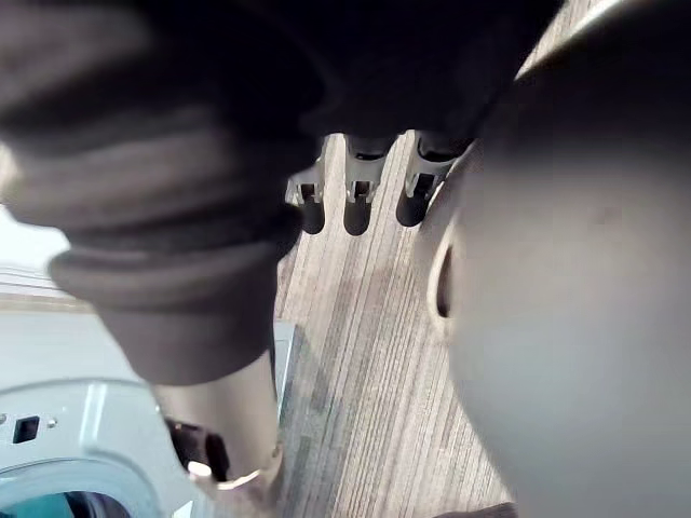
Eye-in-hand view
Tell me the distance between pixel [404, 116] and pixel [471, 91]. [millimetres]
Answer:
15 mm
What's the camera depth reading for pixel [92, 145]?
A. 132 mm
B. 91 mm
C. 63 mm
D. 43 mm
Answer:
D. 43 mm
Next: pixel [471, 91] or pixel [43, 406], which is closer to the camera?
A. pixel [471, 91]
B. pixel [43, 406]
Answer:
A. pixel [471, 91]
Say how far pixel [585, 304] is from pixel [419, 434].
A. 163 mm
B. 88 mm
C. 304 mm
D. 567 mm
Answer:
D. 567 mm
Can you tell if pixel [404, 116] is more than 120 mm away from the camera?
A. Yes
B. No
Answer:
B. No
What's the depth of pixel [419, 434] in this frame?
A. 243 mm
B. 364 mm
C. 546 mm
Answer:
C. 546 mm
